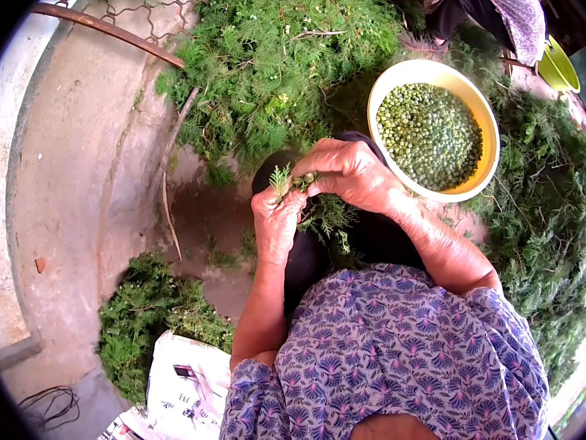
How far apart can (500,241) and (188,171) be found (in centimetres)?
131.9

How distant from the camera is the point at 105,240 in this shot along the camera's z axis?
0.71 meters

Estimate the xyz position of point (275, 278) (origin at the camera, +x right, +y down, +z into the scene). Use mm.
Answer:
(-24, 79, 299)

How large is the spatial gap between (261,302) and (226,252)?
59.6cm

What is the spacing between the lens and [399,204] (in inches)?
8.88

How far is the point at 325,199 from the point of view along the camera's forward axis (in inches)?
11.42

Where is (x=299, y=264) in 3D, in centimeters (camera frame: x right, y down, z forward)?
(1.0, 7.1, 35.5)

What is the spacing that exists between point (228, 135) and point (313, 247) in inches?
23.51

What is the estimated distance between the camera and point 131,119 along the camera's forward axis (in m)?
0.64

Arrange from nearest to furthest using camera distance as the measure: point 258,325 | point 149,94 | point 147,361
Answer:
point 258,325
point 149,94
point 147,361

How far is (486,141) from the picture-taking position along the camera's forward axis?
50.7cm

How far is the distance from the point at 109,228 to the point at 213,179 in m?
0.52

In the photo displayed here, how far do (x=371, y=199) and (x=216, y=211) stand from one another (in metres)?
0.74

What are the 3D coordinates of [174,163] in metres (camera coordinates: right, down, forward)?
(-0.518, -0.241, 0.863)

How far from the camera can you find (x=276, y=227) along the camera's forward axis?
10.79 inches

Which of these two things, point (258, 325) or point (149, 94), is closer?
point (258, 325)

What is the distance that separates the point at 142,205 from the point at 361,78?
104.4cm

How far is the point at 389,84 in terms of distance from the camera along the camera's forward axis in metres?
0.61

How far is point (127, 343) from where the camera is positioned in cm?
72.3

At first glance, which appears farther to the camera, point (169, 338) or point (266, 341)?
point (169, 338)

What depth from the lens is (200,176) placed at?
86.2 cm

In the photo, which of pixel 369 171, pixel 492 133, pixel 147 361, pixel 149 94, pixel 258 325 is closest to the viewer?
pixel 369 171

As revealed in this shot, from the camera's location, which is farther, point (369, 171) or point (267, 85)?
point (267, 85)
